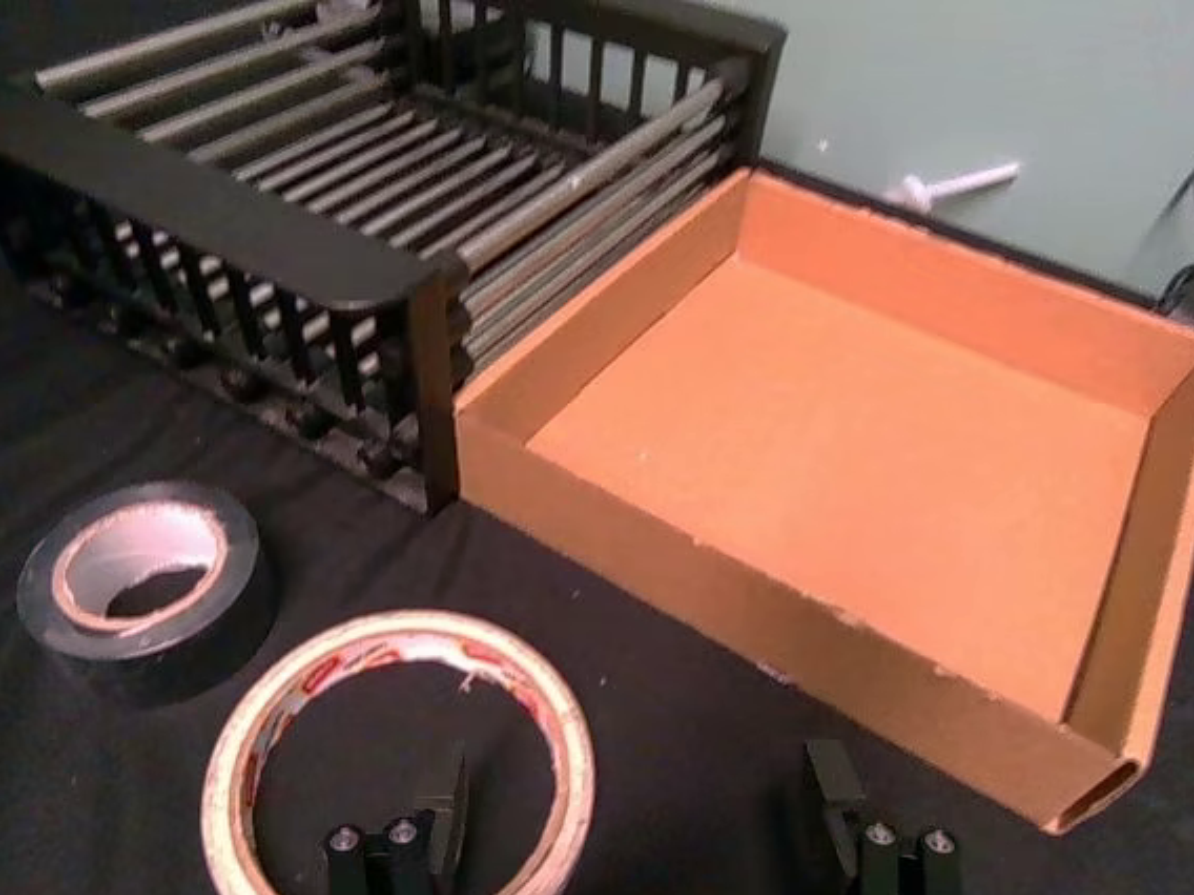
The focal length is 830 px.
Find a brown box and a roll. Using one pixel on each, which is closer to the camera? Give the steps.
Brown box: pixel (902, 463), depth ≈ 29.8 cm
Roll: pixel (154, 650), depth ≈ 20.1 cm
Comparison: 20.1 < 29.8
Closer to the camera: roll
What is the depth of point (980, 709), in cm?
19.6
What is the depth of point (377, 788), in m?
0.205
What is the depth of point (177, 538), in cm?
23.6
